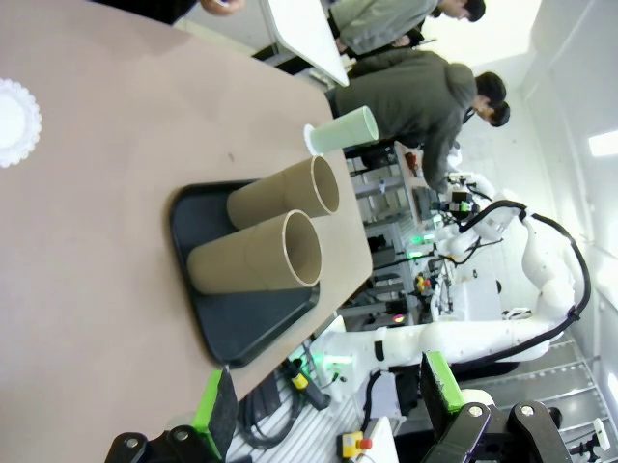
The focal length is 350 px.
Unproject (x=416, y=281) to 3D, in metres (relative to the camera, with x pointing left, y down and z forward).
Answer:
(-0.827, 0.307, 2.444)

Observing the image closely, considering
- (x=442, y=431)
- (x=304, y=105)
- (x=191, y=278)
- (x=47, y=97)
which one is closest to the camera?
(x=442, y=431)

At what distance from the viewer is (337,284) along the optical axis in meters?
0.747

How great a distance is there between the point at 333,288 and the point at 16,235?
589 mm

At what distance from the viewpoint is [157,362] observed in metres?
0.347

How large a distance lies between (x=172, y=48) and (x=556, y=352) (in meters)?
4.500

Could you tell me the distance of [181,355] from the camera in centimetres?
37.5

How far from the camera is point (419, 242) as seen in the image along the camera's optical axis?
2457 millimetres

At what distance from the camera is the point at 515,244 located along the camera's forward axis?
3590 millimetres

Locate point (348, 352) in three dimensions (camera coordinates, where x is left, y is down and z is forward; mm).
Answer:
(-122, 306, 905)

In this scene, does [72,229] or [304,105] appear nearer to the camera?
[72,229]

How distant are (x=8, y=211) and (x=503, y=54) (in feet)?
16.055

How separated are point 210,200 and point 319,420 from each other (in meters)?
0.667

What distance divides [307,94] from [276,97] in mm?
188

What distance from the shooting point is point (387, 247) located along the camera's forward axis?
245.9 cm

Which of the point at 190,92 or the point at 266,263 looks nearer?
the point at 266,263

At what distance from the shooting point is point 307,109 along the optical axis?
0.843 metres

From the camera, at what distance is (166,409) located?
33.5cm

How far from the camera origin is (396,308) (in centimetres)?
253.5

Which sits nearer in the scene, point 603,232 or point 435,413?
point 435,413

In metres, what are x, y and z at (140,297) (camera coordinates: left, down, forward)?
(0.177, 0.064, 0.351)

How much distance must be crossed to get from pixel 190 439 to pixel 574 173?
4537mm

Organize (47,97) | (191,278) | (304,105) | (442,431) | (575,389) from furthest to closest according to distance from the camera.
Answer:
(575,389)
(304,105)
(191,278)
(47,97)
(442,431)
